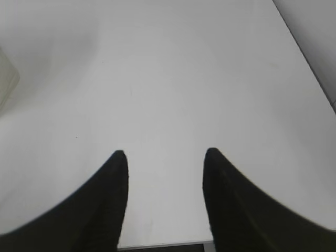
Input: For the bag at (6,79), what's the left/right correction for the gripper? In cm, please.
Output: Left: 26.1 cm.
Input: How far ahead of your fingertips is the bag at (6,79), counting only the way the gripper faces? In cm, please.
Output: 32.7 cm.
